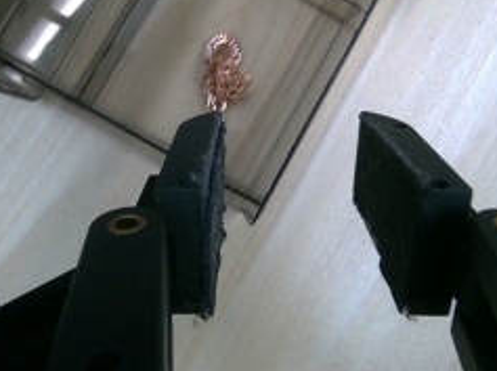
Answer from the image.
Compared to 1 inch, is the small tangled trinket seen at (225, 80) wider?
no
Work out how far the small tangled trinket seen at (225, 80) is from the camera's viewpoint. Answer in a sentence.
The camera is separated from the small tangled trinket seen at (225, 80) by 16.2 centimetres.
